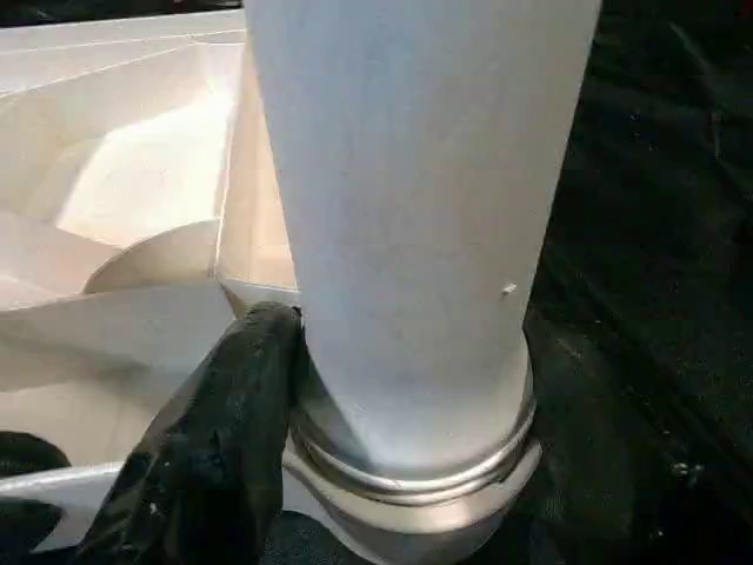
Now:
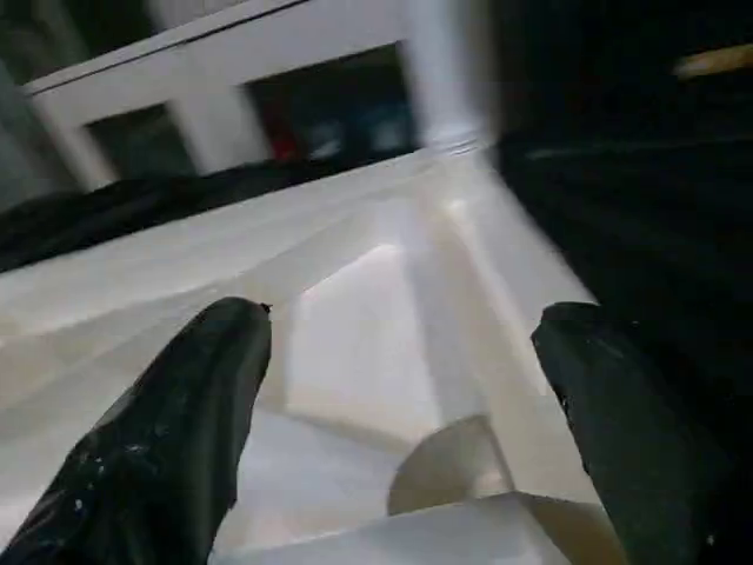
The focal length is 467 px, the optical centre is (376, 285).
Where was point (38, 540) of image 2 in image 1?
on the gripper
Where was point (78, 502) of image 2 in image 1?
on the gripper
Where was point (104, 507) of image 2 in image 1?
on the gripper
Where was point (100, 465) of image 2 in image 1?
on the gripper
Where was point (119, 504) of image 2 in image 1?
on the gripper
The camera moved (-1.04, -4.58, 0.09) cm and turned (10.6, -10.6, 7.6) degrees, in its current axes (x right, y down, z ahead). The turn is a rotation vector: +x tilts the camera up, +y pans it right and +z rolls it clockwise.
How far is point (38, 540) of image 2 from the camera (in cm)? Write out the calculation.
Same point in image 1: it moves with the camera, so can't triangulate
Depth by eye ≈ 5.2 cm
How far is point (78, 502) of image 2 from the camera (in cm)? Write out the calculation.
Same point in image 1: it moves with the camera, so can't triangulate
Depth by eye ≈ 5.5 cm
